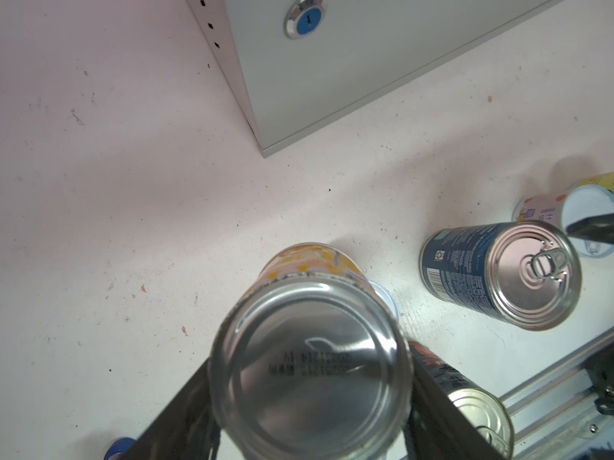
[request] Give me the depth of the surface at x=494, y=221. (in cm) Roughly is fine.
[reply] 33 cm
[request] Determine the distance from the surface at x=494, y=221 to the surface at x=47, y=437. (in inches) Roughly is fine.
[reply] 22 in
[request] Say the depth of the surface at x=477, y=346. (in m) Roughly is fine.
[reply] 0.32 m
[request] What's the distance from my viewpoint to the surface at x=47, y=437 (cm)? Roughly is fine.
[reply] 28 cm
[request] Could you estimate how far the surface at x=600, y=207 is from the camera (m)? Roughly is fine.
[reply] 0.27 m
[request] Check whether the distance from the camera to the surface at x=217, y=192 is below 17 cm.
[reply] No
